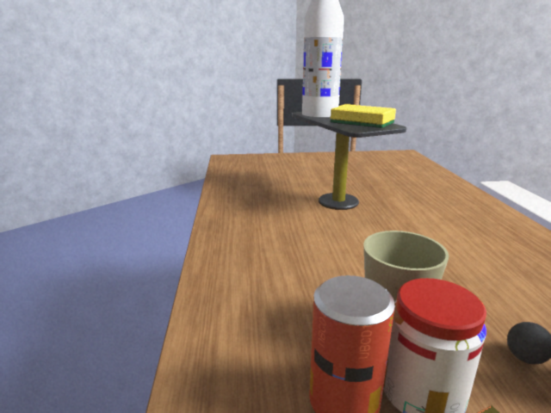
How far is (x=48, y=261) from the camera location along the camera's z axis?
6.395 ft

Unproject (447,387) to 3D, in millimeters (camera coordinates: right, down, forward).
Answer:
(143, 151, 322)

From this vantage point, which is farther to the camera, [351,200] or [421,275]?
[351,200]

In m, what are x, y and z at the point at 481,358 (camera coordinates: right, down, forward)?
(0.223, 0.165, 0.418)

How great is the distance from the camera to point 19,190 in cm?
225.7

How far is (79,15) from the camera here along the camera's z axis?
2.227 meters

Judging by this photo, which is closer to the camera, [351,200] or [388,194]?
[351,200]

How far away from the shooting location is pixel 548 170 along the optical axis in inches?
91.99

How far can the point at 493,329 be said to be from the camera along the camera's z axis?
0.460 m

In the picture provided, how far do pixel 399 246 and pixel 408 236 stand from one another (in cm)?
1.6

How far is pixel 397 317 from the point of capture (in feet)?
1.115

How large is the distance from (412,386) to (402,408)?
3.1 centimetres

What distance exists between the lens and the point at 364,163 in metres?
1.115

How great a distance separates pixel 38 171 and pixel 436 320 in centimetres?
253.4

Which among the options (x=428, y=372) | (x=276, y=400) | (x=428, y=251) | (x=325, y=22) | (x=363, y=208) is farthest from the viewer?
(x=363, y=208)

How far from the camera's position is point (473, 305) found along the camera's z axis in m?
0.328

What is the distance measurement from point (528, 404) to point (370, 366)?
18.0 centimetres

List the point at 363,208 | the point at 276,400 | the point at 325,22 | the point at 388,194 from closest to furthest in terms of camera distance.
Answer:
the point at 276,400
the point at 325,22
the point at 363,208
the point at 388,194

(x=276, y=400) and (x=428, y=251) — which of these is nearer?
(x=276, y=400)

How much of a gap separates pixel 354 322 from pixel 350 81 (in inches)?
70.28

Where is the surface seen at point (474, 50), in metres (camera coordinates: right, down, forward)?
(1.264, -0.991, 2.448)

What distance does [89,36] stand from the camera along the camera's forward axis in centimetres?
229.0

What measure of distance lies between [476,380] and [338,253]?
0.913 ft
